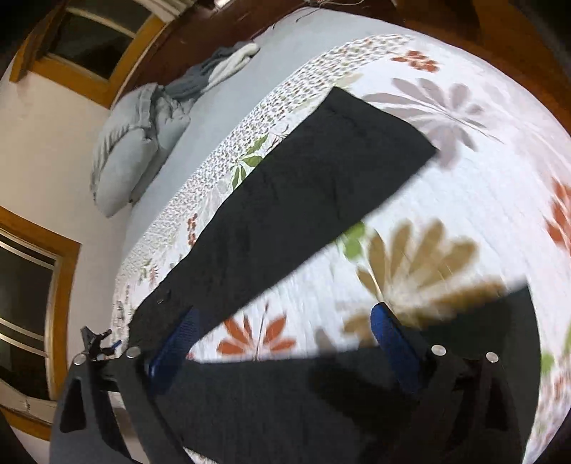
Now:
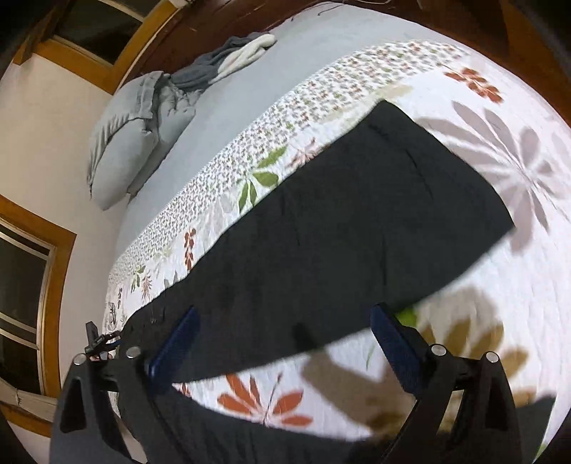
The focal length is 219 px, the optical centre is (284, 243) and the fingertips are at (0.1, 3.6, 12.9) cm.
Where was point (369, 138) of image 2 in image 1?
[324, 116]
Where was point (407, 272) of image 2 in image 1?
[353, 198]
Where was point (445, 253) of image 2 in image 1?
[380, 179]
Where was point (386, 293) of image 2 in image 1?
[340, 216]
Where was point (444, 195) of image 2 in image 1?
[379, 143]
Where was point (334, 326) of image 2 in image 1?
[305, 251]
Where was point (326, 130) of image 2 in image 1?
[296, 118]
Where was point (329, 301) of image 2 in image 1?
[300, 232]
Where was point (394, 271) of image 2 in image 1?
[344, 200]
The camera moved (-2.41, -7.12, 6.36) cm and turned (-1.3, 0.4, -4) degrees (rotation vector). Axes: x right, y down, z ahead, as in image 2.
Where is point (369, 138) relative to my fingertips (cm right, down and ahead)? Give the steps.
Match in image 1: (324, 116)
Lens distortion: too large to triangulate
Depth by eye: about 21.5 cm
Right of the camera: about 9.6 cm
Down from the camera: about -12.0 cm
From the fingertips = (right, down, depth) - fingertips = (9.6, -12.0, 21.5) - (0.1, 3.6, 12.9) = (9.5, -15.6, 8.6) cm
If I closed now, would that point be between the fingertips? no
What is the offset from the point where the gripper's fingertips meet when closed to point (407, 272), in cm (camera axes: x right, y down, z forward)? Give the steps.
Match in image 1: (353, 198)
Lens distortion: too large to triangulate
Depth by eye: about 15.6 cm
Right of the camera: about 10.0 cm
Down from the camera: about 2.4 cm
From the fingertips = (right, down, depth) - fingertips = (10.0, 2.4, 15.6) - (0.1, 3.6, 12.9) = (9.9, -1.2, 2.7) cm
If I closed now, would that point be between the fingertips? no
